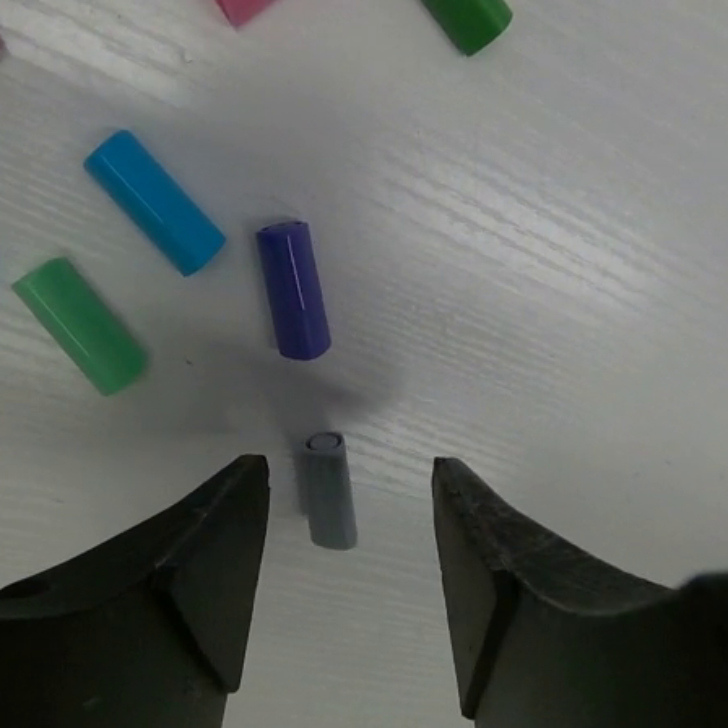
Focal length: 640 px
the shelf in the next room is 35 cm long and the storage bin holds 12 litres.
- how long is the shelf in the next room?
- the shelf in the next room is 35 cm long.
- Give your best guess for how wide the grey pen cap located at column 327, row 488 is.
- 13 millimeters
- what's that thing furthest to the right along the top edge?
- a green pen cap, partly cut off
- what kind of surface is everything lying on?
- a whitish surface with a wood-grain look
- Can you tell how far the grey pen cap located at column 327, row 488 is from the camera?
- 167 millimeters
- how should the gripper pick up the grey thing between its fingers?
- close gently on its long sides
